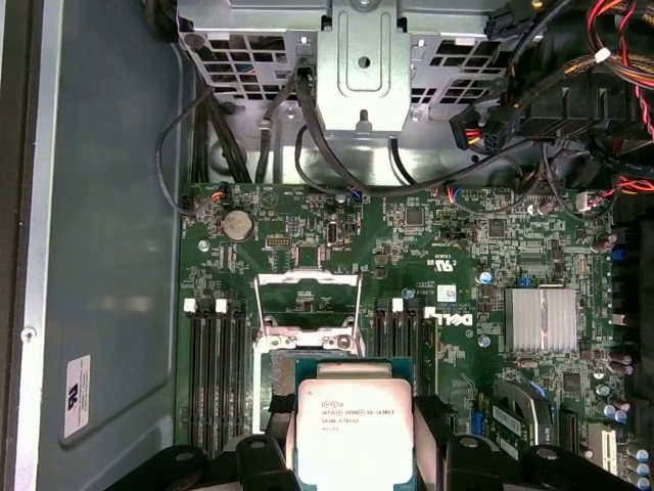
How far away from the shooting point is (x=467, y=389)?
0.908 feet

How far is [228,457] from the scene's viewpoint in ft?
0.340

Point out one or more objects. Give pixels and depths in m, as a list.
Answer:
- cpu cover (308,277): 0.276 m
- motherboard (460,235): 0.275 m

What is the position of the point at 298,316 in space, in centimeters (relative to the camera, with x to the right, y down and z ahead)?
(-1.9, 4.5, 27.8)

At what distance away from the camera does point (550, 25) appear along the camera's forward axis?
205 mm

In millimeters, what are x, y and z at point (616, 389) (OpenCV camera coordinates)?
(203, 97, 279)

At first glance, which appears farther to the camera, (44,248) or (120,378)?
(120,378)

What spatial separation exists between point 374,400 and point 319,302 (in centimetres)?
13.6

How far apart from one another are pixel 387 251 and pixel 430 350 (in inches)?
2.88

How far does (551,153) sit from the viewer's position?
275mm

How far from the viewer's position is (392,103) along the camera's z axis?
20.5 cm

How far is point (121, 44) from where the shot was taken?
18.8 centimetres

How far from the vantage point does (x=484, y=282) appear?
0.901 feet

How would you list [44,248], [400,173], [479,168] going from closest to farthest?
1. [44,248]
2. [479,168]
3. [400,173]

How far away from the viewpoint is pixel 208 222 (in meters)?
0.281

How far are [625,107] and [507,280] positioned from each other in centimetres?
12.3

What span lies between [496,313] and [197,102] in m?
0.249

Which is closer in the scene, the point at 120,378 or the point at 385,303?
the point at 120,378
